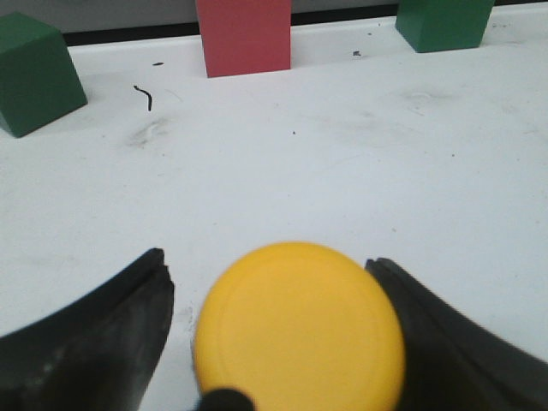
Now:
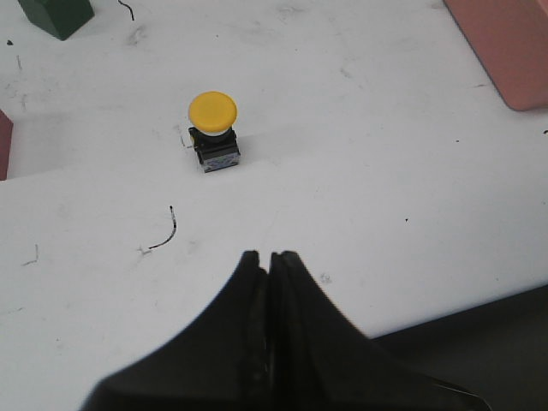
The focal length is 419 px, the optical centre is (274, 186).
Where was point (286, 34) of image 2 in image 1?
[426, 130]
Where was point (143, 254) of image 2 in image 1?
out of view
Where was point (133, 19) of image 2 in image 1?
[149, 109]
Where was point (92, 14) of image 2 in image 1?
[84, 103]
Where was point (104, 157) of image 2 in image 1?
out of view
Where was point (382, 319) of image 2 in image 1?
out of view
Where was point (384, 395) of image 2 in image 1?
on the gripper
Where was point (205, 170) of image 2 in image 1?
out of view
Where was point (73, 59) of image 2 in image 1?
[19, 167]
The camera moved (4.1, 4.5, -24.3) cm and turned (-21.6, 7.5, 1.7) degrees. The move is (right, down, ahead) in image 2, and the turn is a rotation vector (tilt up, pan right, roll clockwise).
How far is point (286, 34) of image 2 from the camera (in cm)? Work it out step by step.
In image 1: (426, 130)
Lens distortion: small
Without the rotation = (426, 130) rotated by (21.6, -7.5, -1.7) degrees = (377, -47)
Parallax in x = 377 - 286 = 91 px
Pixels from centre = 377 - 274 = 103 px
Depth = (focal length * move right - pixels from centre * move ahead) / parallax = (419 * 4.1 - 103 * (-24.3)) / 91 = (1717.9 - (-2502.9)) / 91 = 4220.8 / 91 = 46.4 cm
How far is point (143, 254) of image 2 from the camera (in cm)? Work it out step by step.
In image 1: out of view, so can't triangulate
Depth by eye ~ 34.9 cm
